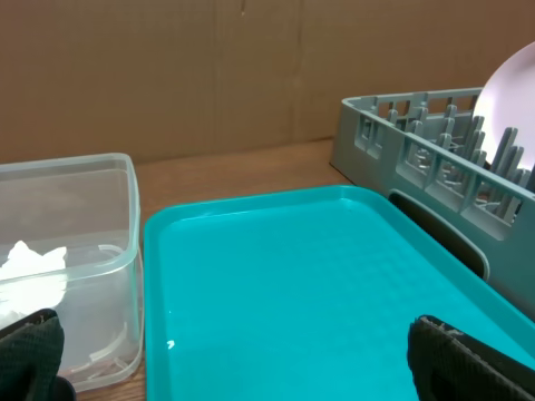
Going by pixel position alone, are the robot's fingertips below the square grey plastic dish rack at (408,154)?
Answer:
yes
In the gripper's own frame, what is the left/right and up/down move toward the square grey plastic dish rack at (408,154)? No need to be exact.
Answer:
20 centimetres right and 7 centimetres down
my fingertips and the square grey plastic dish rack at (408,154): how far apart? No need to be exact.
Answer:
approx. 41 centimetres
